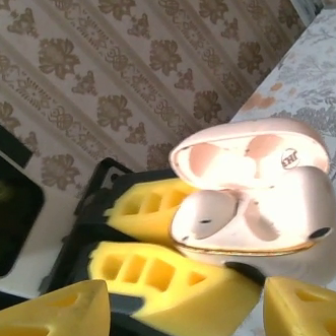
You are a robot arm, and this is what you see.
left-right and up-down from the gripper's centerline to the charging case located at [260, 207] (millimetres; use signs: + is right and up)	[23, 4]
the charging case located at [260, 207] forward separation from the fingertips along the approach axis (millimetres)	32
